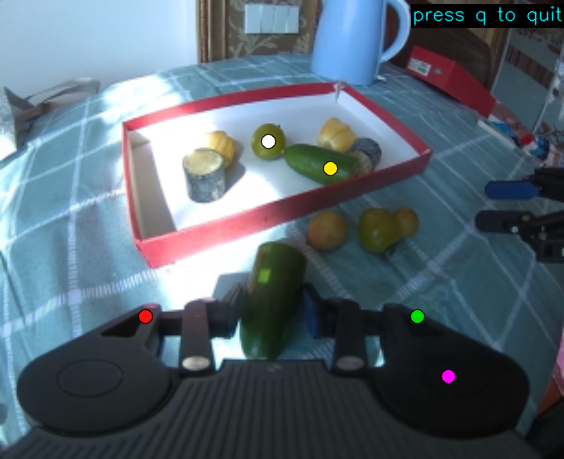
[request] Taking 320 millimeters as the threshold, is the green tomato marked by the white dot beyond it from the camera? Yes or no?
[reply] no
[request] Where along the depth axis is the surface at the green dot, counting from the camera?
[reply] I'd say 81 millimeters.
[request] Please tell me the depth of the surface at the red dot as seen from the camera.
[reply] Looks like 81 millimeters.
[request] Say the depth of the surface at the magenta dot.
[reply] It's about 47 millimeters away.
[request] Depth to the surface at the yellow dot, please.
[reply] The camera is 222 millimeters from the surface at the yellow dot.
